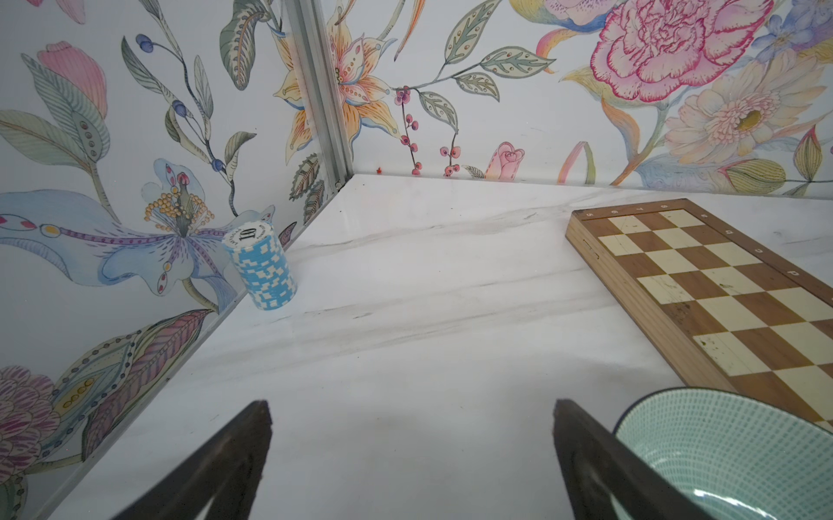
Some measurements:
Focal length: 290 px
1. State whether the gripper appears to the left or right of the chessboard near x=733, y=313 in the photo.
left
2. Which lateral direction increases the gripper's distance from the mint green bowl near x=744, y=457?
left
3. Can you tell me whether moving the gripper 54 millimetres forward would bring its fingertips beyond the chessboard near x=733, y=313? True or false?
false
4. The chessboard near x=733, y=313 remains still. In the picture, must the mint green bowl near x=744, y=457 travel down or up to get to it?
up
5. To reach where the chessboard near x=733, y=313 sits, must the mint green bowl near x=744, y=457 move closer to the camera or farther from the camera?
farther
